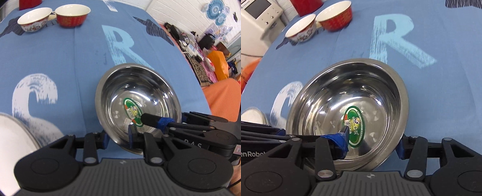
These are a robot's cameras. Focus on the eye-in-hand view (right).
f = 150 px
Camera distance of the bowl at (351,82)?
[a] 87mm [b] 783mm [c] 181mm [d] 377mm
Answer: c
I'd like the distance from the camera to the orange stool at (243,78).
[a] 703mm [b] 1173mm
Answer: a
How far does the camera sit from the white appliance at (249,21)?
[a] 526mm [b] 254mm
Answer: a
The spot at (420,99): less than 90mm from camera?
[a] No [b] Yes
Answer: a
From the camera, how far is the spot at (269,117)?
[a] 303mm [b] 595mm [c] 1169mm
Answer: a
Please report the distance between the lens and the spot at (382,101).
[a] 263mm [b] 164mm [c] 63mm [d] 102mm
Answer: b
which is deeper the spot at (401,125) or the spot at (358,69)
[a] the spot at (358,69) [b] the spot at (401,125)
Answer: a
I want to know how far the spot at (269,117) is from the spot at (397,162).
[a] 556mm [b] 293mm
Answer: b
